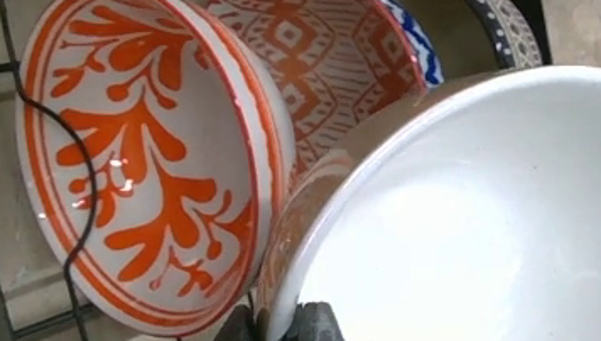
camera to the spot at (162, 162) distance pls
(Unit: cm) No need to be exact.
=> 28 cm.
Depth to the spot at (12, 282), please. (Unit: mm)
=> 272 mm.
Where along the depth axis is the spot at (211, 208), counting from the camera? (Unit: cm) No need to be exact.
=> 27 cm.
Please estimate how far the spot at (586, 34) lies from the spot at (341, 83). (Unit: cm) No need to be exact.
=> 29 cm.
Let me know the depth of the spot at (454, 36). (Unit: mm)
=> 266 mm.
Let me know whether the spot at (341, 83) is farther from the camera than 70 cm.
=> No.
